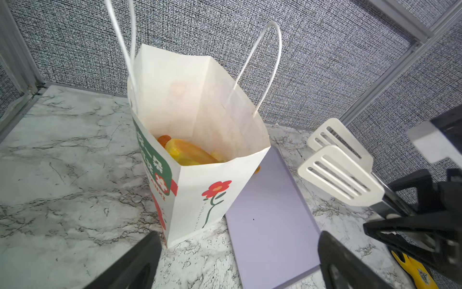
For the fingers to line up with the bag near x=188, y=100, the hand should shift 9.7 cm left.
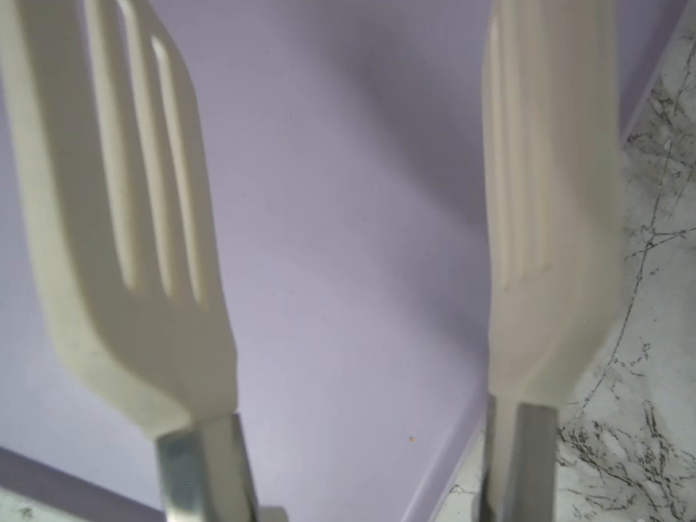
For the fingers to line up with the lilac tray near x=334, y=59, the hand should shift 2.1 cm left.
